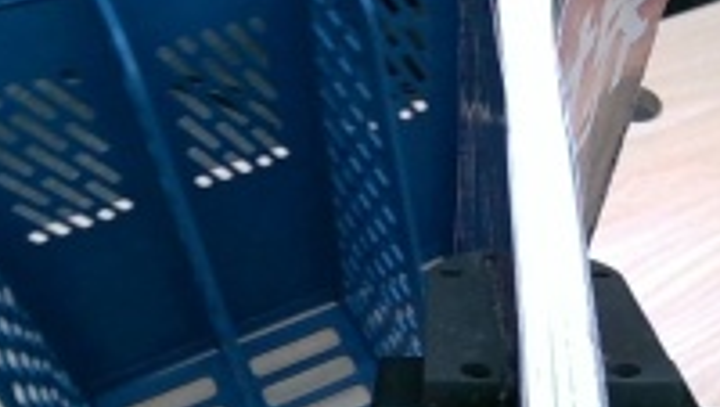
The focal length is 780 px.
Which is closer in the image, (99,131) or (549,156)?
(549,156)

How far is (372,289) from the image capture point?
1.423 ft

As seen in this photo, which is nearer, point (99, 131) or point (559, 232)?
point (559, 232)

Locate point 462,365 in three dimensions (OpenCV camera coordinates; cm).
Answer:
(1.1, 1.7, 8.2)

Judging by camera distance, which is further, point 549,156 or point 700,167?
point 700,167

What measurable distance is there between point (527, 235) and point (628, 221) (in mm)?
515

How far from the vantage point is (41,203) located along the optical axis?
386 mm

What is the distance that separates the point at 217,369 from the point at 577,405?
0.451 m

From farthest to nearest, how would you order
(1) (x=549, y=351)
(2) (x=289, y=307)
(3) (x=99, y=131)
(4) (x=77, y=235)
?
1. (2) (x=289, y=307)
2. (4) (x=77, y=235)
3. (3) (x=99, y=131)
4. (1) (x=549, y=351)

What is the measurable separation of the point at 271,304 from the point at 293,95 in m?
0.160

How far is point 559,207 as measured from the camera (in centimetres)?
8.2

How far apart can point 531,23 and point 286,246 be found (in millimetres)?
385

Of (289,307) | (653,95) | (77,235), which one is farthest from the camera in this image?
(653,95)

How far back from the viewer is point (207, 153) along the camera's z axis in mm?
405

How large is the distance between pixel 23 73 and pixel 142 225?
0.104 meters

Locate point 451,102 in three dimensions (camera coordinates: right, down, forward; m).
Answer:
(0.053, -0.056, 0.444)

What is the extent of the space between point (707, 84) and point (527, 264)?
663 millimetres

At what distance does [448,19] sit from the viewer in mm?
408

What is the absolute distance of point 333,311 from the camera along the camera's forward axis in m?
0.522

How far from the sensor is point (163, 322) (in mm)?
476

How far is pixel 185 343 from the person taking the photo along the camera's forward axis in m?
0.497

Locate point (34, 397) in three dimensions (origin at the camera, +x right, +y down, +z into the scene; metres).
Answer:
(-0.136, 0.083, 0.340)

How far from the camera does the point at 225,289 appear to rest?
0.481m
